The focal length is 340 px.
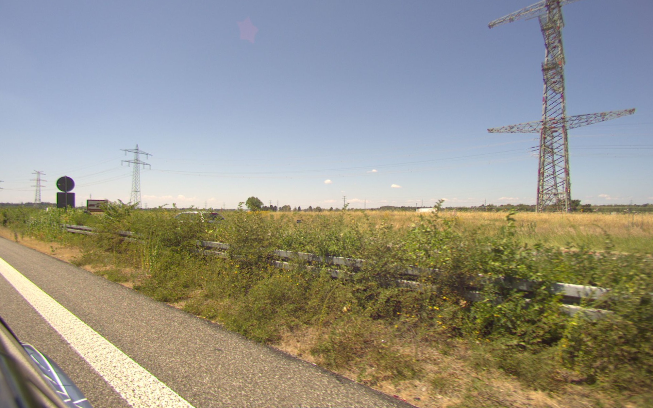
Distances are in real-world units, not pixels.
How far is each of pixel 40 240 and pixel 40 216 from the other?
663cm

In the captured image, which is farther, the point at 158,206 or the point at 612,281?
the point at 158,206

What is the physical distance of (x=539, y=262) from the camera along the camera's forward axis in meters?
3.32

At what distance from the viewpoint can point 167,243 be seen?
308 inches

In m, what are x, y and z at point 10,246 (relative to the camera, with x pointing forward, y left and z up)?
(13.56, 12.41, -1.69)

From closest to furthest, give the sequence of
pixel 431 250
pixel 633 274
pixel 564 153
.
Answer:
pixel 633 274 < pixel 431 250 < pixel 564 153

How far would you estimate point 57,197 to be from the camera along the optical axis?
16511 mm

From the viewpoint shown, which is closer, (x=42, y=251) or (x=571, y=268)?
(x=571, y=268)

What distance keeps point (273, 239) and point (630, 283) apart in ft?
15.9

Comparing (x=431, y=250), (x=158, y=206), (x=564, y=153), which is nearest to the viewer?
(x=431, y=250)

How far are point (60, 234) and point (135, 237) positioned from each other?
28.9 ft

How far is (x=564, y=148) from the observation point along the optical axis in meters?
79.6

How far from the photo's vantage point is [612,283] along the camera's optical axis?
2951 mm

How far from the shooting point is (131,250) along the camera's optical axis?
31.4 feet

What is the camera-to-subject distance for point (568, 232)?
20620mm

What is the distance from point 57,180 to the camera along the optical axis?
1651 cm

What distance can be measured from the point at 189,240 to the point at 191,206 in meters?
0.76

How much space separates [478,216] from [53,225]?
30.1 m

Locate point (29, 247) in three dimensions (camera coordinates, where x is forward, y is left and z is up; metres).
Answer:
(13.26, 11.41, -1.68)

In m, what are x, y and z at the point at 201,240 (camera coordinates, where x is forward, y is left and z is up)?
(7.38, 2.61, -0.79)

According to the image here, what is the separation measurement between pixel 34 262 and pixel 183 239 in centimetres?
486

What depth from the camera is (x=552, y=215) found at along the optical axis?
1138 inches

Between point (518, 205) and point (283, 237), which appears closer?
point (518, 205)
